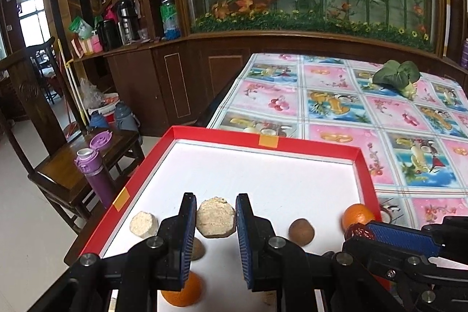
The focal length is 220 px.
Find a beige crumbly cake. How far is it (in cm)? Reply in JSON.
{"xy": [216, 212], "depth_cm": 11.3}
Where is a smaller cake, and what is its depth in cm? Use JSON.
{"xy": [144, 224], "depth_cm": 19.5}
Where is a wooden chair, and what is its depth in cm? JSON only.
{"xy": [56, 167], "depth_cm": 75.6}
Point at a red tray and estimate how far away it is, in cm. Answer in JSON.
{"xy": [269, 146], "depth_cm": 28.3}
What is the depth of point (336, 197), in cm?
22.1
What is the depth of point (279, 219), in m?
0.21
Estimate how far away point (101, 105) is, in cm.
164.4
